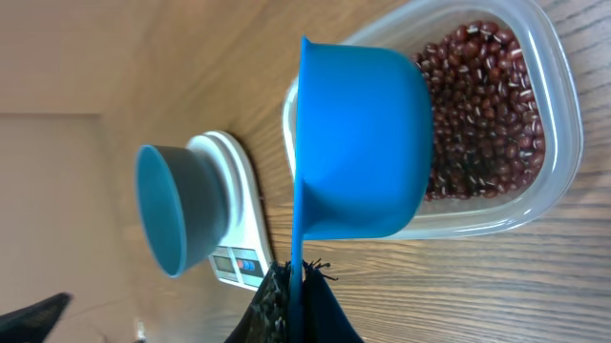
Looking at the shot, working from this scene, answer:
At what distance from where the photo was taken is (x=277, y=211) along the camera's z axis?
0.374m

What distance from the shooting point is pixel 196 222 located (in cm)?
33.5

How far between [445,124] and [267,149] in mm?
229

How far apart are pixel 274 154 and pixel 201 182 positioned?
88 millimetres

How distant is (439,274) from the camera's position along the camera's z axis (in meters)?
0.234

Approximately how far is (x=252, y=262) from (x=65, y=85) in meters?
0.715

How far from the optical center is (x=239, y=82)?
1.298 feet

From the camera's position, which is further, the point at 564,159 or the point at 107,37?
the point at 107,37

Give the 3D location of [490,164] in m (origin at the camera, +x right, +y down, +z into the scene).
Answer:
(0.098, -0.003, 0.161)

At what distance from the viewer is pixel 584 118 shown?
0.534ft

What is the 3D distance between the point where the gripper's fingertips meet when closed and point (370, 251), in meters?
0.198

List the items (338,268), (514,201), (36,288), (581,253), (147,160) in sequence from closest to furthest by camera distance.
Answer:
(514,201), (581,253), (338,268), (147,160), (36,288)

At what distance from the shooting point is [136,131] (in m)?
0.746

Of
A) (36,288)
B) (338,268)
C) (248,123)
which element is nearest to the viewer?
(338,268)

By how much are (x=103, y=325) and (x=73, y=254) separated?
0.250m

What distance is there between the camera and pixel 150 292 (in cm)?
85.6

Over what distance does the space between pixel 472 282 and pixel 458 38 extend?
0.164m

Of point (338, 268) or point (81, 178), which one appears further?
point (81, 178)

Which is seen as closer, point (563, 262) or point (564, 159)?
point (564, 159)

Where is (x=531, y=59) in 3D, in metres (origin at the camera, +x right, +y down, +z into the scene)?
(0.090, -0.044, 0.121)

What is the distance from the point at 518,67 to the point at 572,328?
156 millimetres

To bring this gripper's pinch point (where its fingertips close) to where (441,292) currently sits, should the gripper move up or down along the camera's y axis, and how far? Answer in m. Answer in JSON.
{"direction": "down", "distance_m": 0.060}

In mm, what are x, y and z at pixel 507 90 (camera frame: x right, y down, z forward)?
(101, -39, 151)

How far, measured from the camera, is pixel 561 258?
17.8 centimetres

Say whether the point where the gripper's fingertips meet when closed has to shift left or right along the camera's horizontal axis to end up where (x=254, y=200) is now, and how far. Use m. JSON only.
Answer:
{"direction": "left", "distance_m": 0.059}

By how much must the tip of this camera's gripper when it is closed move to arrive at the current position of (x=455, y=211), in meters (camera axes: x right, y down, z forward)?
(0.088, -0.011, 0.083)

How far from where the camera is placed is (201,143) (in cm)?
39.6
